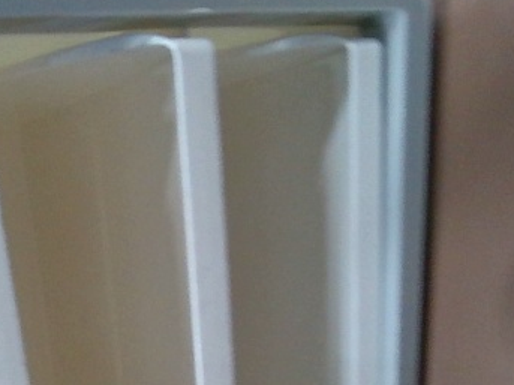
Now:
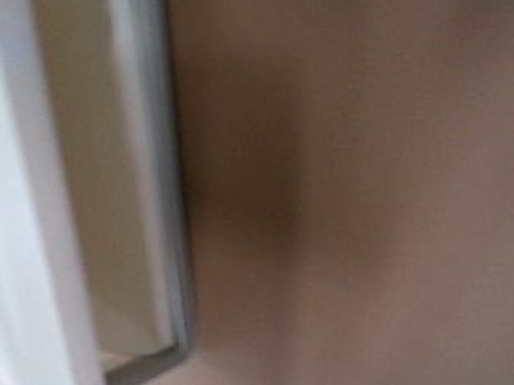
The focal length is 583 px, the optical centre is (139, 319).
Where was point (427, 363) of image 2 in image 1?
out of view
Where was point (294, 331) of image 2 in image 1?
out of view
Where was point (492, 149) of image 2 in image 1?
out of view
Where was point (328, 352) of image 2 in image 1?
out of view
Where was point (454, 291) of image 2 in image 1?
out of view
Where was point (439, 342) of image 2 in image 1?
out of view
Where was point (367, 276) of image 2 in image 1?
out of view
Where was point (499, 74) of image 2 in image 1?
out of view
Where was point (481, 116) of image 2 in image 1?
out of view
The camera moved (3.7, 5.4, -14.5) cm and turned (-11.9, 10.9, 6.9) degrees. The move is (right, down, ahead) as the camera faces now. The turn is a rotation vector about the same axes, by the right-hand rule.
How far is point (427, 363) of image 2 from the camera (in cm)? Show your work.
Same point in image 1: out of view, so can't triangulate
Depth ≈ 26.6 cm
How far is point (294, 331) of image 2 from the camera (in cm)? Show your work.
Same point in image 1: out of view, so can't triangulate
Depth ≈ 34.3 cm
